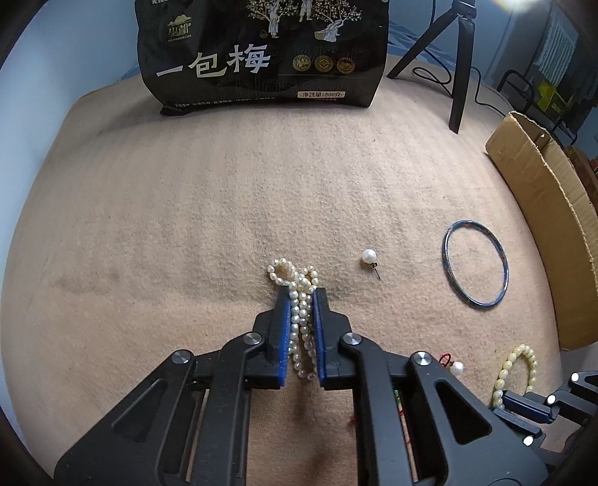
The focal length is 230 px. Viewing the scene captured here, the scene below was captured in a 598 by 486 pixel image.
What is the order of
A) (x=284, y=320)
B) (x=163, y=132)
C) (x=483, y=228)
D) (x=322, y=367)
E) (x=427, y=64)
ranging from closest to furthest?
1. (x=322, y=367)
2. (x=284, y=320)
3. (x=483, y=228)
4. (x=163, y=132)
5. (x=427, y=64)

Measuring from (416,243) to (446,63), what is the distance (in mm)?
640

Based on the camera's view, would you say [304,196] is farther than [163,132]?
No

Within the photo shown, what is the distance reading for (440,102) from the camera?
239mm

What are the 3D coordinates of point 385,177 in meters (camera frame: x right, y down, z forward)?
(0.063, -0.043, 0.158)

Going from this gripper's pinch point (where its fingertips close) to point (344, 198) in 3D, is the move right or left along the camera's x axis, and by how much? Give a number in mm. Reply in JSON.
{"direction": "right", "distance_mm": 29}

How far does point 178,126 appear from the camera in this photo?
18.1 cm

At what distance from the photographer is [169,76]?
153 mm

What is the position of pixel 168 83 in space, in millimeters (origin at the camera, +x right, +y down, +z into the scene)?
(-127, -148, 158)

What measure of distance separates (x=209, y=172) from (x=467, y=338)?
209mm

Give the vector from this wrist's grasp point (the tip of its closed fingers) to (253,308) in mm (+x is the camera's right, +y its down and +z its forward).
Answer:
(-24, 3, -17)

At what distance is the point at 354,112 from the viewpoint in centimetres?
19.7

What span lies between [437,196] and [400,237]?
0.06m

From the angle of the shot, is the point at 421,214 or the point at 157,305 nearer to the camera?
the point at 157,305

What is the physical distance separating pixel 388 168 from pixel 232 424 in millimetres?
178

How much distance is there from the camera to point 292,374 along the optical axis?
0.10 metres

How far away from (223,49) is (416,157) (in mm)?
196

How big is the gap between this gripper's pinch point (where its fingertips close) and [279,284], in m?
0.02

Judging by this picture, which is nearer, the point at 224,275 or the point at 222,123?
the point at 224,275

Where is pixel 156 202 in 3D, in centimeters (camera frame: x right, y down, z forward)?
(-10.2, -2.4, 14.0)

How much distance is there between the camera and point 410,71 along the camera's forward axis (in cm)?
28.2

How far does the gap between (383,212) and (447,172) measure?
0.292 feet

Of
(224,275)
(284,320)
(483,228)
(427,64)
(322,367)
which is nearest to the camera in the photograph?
(322,367)

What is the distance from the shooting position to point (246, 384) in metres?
0.06

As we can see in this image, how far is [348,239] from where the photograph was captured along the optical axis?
13.4 cm

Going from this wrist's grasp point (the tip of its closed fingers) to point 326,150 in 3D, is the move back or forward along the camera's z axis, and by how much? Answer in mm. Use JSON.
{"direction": "forward", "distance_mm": 37}

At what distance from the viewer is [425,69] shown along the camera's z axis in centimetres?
30.1
